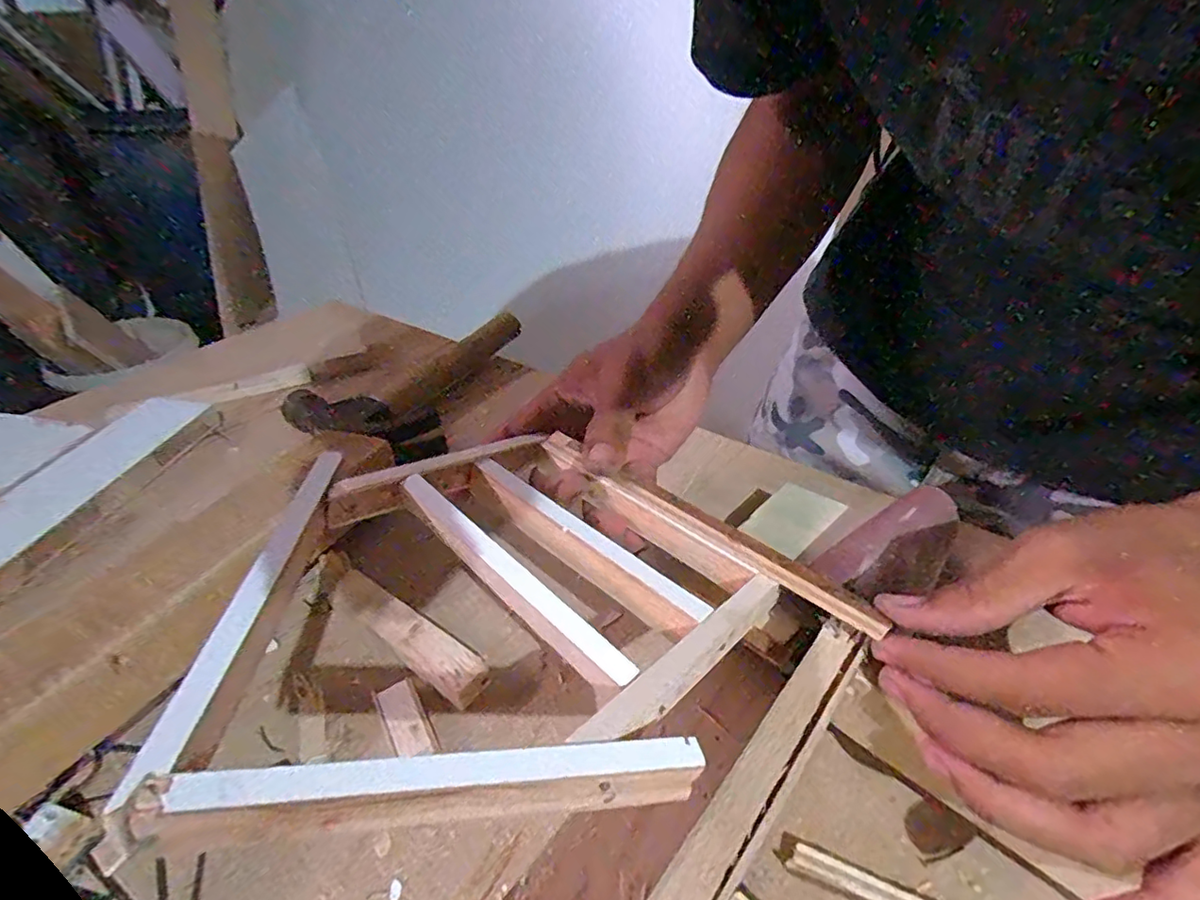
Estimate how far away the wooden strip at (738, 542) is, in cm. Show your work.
Endpoints: (543, 447), (888, 632)
Physical size ≈ 18.1 cm
Size in the image = √((888 - 543)² + (632 - 447)²) = 391 px
Focal length ≈ 560 px
Depth = focal length · physical size / size in the image = 560 · 18.1 / 391 = 25.9 cm
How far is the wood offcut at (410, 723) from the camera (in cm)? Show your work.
Endpoints: (394, 684), (424, 755)
Physical size ≈ 3.6 cm
Size in the image = √((424 - 394)² + (755 - 684)²) = 77 px
Depth = focal length · physical size / size in the image = 560 · 3.6 / 77 = 26.2 cm
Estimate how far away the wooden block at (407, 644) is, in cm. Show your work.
Endpoints: (340, 577), (480, 692)
Physical size ≈ 9.4 cm
Size in the image = √((480 - 340)² + (692 - 577)²) = 181 px
Depth = focal length · physical size / size in the image = 560 · 9.4 / 181 = 29.1 cm
